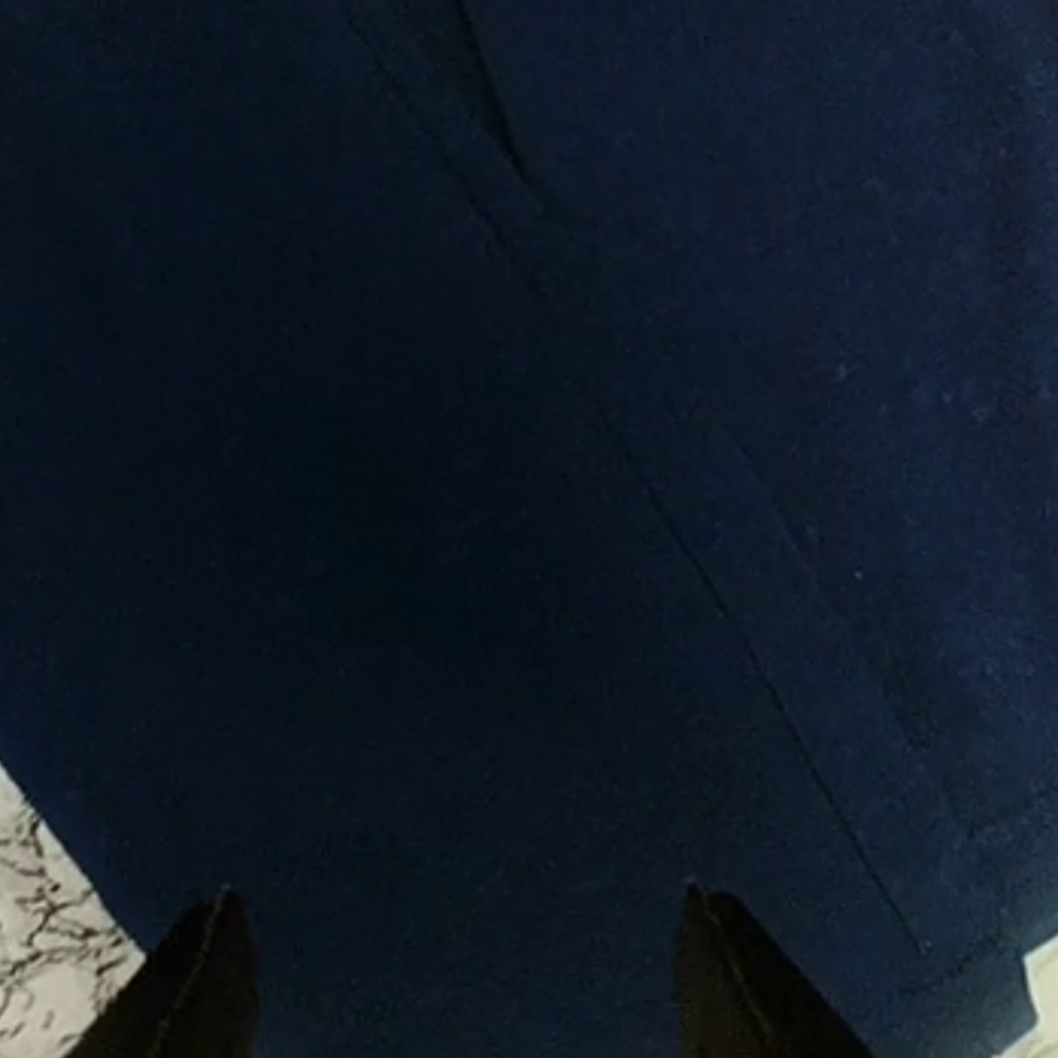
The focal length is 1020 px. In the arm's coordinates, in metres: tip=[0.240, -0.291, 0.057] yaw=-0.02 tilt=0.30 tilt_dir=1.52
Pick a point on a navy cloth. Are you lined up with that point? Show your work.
Navy cloth: pixel (468, 338)
Where the gripper would land: (463, 743)
Error right in the image ≈ 0.002 m
Error up in the image ≈ 0.058 m
Image right, in the arm's axes = (cos(yaw), sin(yaw)) = (cos(-0.02), sin(-0.02)) = (1.000, -0.020)
Image up, in the arm's axes = (-sin(yaw), cos(yaw)) = (0.020, 1.000)
Move = error right × image right + error up × image up = 0.002 × (1.000, -0.020) + 0.058 × (0.020, 1.000) = (0.003, 0.058) m
Goal = tip + move = (0.240, -0.291) + (0.003, 0.058) = (0.243, -0.233) m
Distance to move = √(0.003² + 0.058²) = 0.058 m
Lined up (within 0.02 m)? 0.058 ≥ 0.02, so no
